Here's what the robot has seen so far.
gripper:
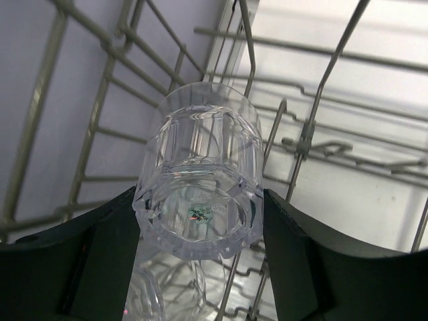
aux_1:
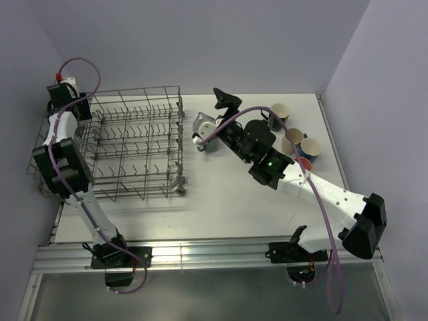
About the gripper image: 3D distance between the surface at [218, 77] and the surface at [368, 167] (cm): 17
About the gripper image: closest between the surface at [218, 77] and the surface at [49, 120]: surface at [49, 120]
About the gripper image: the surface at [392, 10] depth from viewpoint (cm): 25
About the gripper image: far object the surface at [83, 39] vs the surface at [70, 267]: surface at [83, 39]
